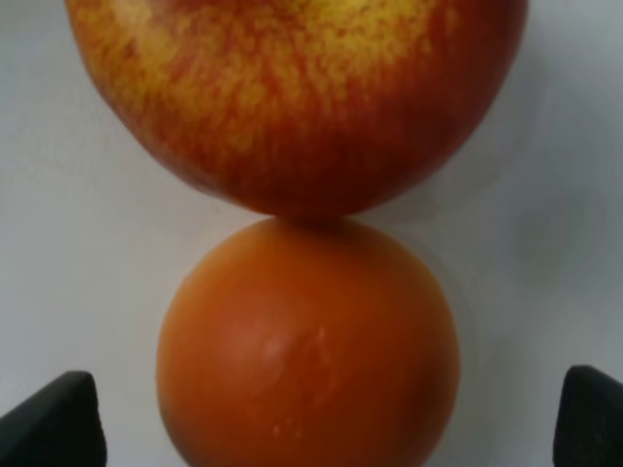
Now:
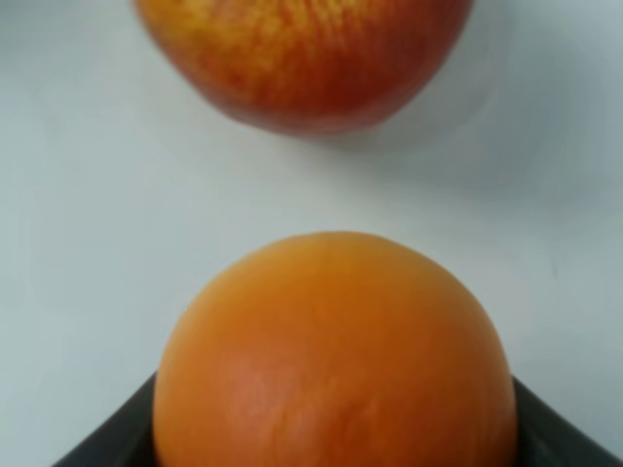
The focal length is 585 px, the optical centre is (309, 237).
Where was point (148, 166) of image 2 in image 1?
[104, 227]
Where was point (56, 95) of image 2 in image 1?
out of view
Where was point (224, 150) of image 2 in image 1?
[196, 212]
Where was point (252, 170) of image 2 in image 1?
[228, 237]
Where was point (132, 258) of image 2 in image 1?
[79, 334]
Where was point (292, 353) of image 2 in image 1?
moved
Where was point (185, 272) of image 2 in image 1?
[142, 353]
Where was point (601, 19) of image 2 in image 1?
out of view
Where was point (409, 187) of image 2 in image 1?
hidden
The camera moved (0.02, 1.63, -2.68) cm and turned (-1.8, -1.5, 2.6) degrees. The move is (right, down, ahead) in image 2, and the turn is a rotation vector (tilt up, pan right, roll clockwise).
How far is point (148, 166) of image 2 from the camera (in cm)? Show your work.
Same point in image 1: (104, 227)
Lens distortion: small
With the camera's turn undone = (104, 227) rotated by (1.8, 1.5, -2.6) degrees = (120, 218)
Shift in y = 218 - 166 = 52 px
Pixels from centre = 218 - 237 = -19 px
Depth = (focal length * move down - pixels from centre * move ahead) / shift = (585 * 1.63 - (-19) * (-2.68)) / 52 = (953.55 - 50.92) / 52 = 902.63 / 52 = 17.4 cm
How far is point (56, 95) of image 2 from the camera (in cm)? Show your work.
Same point in image 1: out of view, so can't triangulate
Depth ~ 17.5 cm
